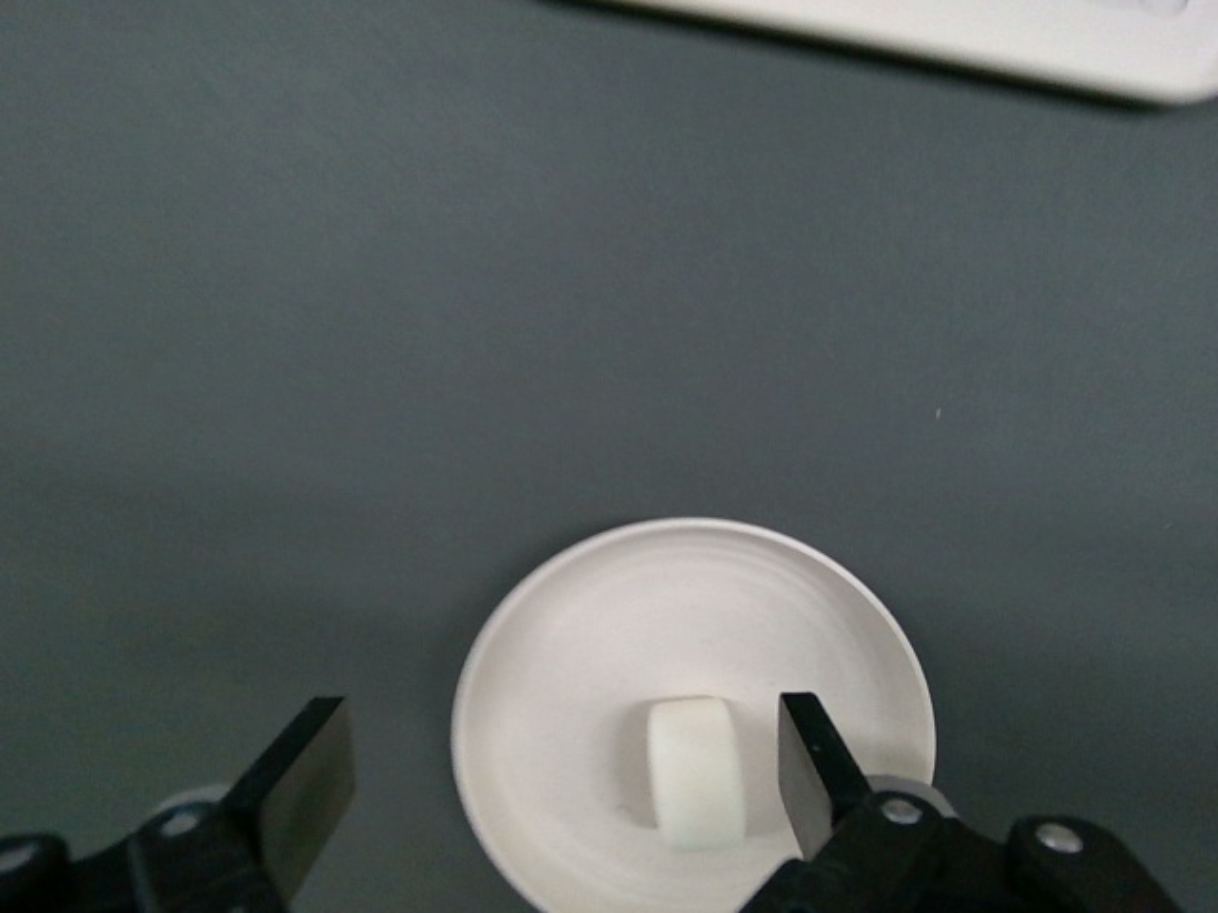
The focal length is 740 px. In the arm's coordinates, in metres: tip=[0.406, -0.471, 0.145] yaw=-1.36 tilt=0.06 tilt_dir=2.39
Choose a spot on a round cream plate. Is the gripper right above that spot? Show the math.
Round cream plate: at (571, 609)
Going straight down, the gripper lands at: (608, 571)
Error right in the picture ≈ -0.016 m
Error up in the picture ≈ -0.017 m
Picture right, in the arm's axes = (cos(yaw), sin(yaw)) = (cos(-1.36), sin(-1.36)) = (0.209, -0.978)
Picture up, in the arm's axes = (-sin(yaw), cos(yaw)) = (0.978, 0.209)
Move = error right · picture right + error up · picture up = -0.016 · (0.209, -0.978) + (-0.017) · (0.978, 0.209) = (-0.020, 0.012) m
New position = tip + move = (0.406, -0.471) + (-0.020, 0.012) = (0.386, -0.459) m
Distance to move = √((-0.020)² + 0.012²) = 0.023 m
Lined up (within 0.02 m)? 0.023 ≥ 0.02, so no
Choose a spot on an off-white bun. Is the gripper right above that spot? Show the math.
Off-white bun: at (693, 773)
Going straight down, the gripper lands at: (608, 571)
Error right in the picture ≈ 0.034 m
Error up in the picture ≈ -0.085 m
Picture right, in the arm's axes = (cos(yaw), sin(yaw)) = (cos(-1.36), sin(-1.36)) = (0.209, -0.978)
Picture up, in the arm's axes = (-sin(yaw), cos(yaw)) = (0.978, 0.209)
Move = error right · picture right + error up · picture up = 0.034 · (0.209, -0.978) + (-0.085) · (0.978, 0.209) = (-0.076, -0.051) m
New position = tip + move = (0.406, -0.471) + (-0.076, -0.051) = (0.330, -0.522) m
Distance to move = √((-0.076)² + (-0.051)²) = 0.092 m
Lined up (within 0.02 m)? 0.092 ≥ 0.02, so no
